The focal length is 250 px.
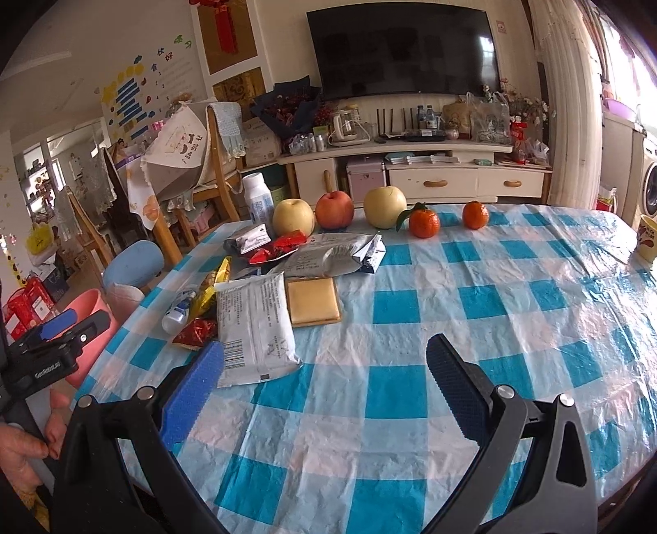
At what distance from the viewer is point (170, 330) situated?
303 mm

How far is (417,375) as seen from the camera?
213mm

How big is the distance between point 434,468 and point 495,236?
1.262ft

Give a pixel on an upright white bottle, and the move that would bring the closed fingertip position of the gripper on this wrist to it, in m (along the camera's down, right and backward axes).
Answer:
(257,199), offset (-0.165, -0.128, -0.321)

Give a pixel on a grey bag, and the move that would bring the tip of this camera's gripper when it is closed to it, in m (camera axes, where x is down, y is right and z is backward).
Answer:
(257, 325), offset (0.026, -0.075, -0.136)

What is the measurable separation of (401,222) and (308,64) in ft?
5.01

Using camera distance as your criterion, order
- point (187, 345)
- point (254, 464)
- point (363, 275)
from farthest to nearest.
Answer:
point (363, 275) > point (187, 345) > point (254, 464)

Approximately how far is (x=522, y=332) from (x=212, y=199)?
2.17 metres

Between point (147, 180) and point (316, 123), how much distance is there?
1.09 m

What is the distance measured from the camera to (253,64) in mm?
1279

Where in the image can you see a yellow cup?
(649, 238)

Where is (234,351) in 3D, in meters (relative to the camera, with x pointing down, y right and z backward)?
(0.089, -0.096, -0.247)

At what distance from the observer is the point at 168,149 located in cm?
102.4

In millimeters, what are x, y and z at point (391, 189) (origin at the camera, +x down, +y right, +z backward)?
(-140, 117, -419)

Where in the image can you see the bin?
[90,353]

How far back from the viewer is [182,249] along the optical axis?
5.524 feet

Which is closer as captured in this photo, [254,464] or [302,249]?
[254,464]

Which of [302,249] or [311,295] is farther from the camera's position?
[302,249]

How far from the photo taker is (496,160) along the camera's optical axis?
1.20 metres

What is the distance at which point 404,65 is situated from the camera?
3.726 feet

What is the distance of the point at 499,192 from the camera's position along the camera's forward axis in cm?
125.1
